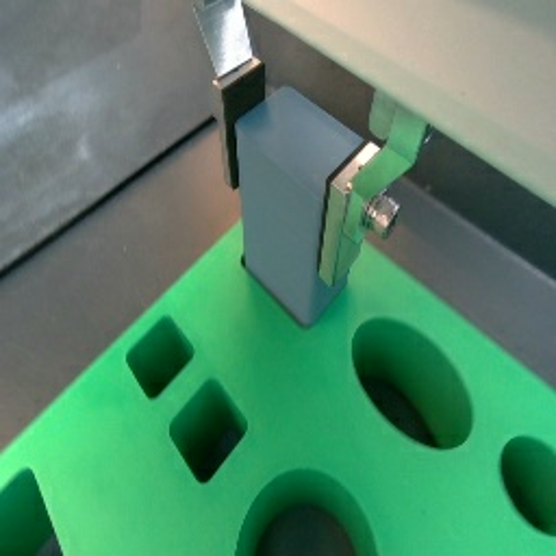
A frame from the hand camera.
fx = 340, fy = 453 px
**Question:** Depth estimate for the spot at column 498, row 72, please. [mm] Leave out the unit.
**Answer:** 61

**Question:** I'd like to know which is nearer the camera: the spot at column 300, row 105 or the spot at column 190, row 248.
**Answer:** spot at column 300, row 105

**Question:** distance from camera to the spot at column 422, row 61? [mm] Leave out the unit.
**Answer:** 69

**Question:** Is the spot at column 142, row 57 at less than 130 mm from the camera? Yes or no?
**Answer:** no

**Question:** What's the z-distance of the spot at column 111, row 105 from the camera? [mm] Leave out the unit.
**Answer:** 295

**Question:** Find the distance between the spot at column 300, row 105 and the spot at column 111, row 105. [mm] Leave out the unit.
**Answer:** 227

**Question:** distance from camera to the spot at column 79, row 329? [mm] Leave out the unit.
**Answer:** 237

